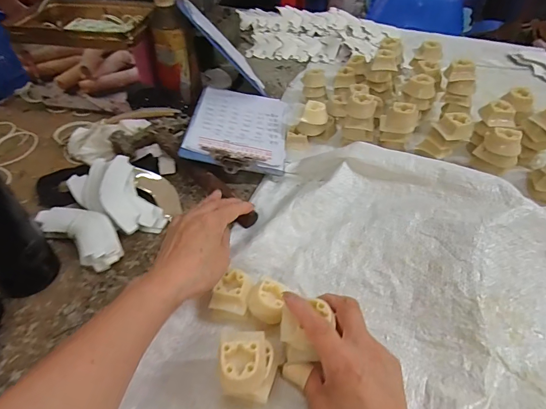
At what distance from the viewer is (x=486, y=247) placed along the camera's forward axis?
1.227ft

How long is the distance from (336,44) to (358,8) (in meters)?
1.788

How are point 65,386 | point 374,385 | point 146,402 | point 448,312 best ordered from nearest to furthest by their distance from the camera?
point 65,386 < point 374,385 < point 146,402 < point 448,312

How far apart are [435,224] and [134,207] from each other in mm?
359

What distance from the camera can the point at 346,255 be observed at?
0.403 meters

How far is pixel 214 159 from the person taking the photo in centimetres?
48.1

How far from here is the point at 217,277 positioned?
1.062 feet

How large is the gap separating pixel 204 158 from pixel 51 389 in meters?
0.328

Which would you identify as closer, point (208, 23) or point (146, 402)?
point (146, 402)

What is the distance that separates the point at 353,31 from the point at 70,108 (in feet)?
2.170

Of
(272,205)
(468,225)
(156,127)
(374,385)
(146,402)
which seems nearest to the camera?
(374,385)

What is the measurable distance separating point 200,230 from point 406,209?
0.246 metres

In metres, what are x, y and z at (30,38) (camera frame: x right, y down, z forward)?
(-0.410, -0.280, 0.570)

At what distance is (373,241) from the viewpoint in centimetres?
40.8

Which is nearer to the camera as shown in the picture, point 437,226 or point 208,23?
point 437,226

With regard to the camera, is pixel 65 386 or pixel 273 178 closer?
pixel 65 386

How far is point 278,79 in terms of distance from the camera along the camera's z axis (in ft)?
2.370

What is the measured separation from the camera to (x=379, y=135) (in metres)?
0.555

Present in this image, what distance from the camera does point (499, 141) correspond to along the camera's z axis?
0.472 m

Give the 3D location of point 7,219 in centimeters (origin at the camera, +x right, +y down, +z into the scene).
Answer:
(-26.3, 1.5, 33.4)

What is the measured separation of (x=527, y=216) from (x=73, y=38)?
686mm

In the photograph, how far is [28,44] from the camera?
565mm

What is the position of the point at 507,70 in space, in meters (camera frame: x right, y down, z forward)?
(0.492, -0.284, 0.769)
